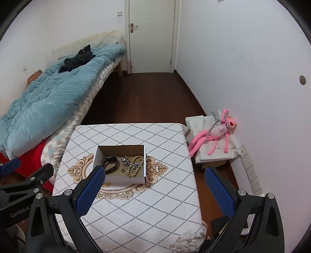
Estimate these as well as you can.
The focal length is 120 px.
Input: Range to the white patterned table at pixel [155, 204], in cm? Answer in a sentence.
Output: The distance from the camera to the white patterned table at pixel [155, 204] is 33.6 centimetres.
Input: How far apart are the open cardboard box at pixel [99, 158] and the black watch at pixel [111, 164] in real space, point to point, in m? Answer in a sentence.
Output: A straight line from the open cardboard box at pixel [99, 158] to the black watch at pixel [111, 164] would be 0.050 metres long.
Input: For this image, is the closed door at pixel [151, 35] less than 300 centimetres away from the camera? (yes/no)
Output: Yes.
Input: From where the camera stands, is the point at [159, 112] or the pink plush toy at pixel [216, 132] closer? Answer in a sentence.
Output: Comparing how far the point at [159, 112] and the pink plush toy at pixel [216, 132] are from the camera, the nearer is the pink plush toy at pixel [216, 132].
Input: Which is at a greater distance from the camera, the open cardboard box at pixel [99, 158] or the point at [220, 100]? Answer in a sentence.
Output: Of the open cardboard box at pixel [99, 158] and the point at [220, 100], the more distant from the viewpoint is the point at [220, 100].
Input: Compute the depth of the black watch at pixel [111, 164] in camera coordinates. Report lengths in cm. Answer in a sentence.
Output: The depth of the black watch at pixel [111, 164] is 42.5 centimetres.
